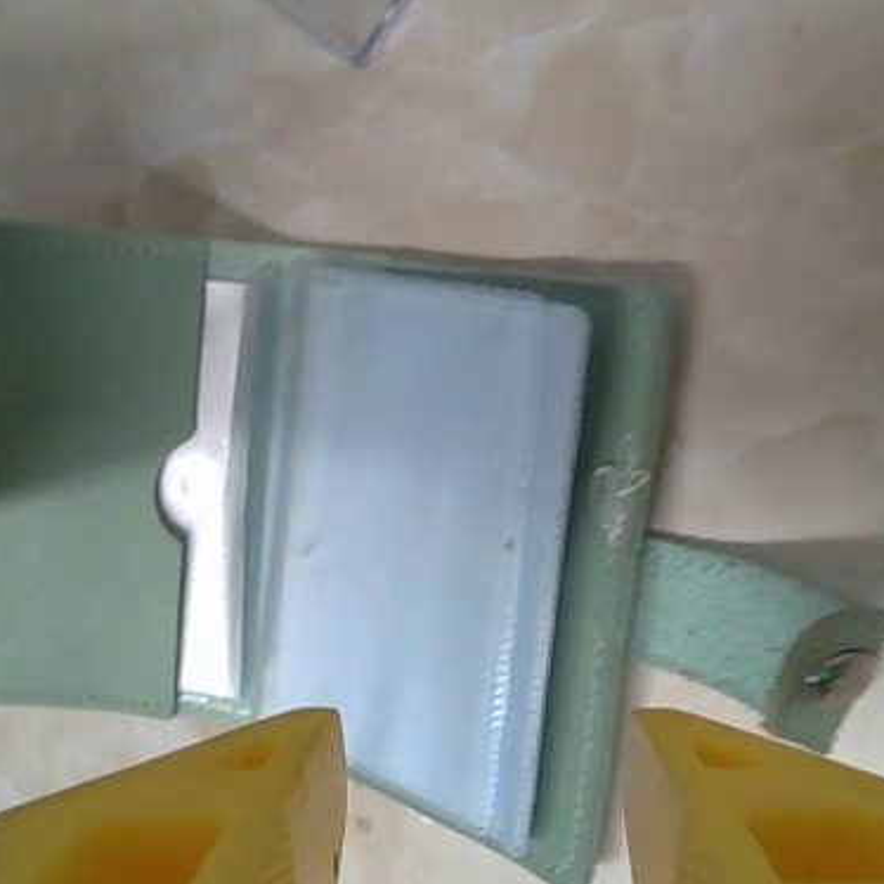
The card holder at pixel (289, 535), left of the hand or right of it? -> left
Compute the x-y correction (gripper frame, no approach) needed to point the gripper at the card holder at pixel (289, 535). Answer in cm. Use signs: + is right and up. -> [-4.0, -3.8]
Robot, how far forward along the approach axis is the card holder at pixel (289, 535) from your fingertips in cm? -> 9.6
